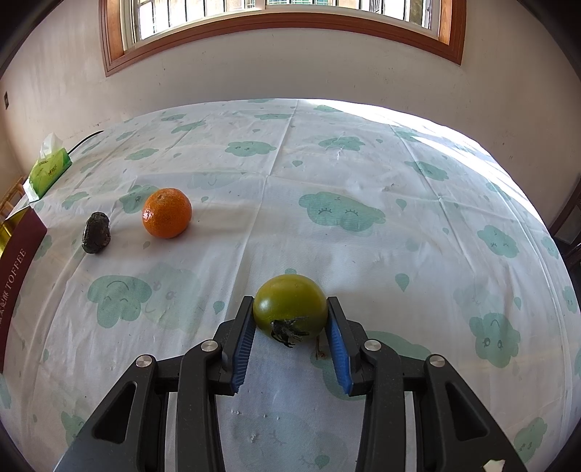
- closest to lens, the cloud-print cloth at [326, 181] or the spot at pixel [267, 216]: spot at pixel [267, 216]
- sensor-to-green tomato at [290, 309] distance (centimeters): 9.5
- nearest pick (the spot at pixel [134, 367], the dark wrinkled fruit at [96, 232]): spot at pixel [134, 367]
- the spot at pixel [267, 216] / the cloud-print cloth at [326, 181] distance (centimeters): 7.3
